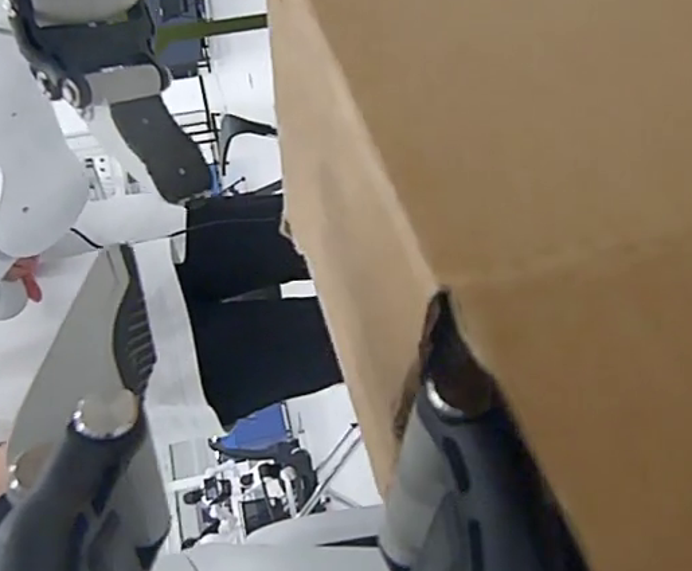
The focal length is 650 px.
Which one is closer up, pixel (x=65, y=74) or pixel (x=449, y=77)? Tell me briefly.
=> Pixel (x=449, y=77) is nearer.
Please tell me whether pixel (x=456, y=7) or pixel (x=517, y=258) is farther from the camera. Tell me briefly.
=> pixel (x=456, y=7)
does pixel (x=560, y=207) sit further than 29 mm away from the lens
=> yes
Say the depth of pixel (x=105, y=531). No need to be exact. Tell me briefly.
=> I'd estimate 74 mm.
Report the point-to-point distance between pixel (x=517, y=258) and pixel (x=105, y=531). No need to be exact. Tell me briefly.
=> Roughly 57 mm.
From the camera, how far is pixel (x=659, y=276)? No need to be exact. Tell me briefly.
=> 68 mm from the camera.
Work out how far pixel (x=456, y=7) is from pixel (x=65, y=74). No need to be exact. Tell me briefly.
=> Best guess: 139 mm.
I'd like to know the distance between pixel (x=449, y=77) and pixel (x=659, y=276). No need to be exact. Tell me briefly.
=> Approximately 36 mm.
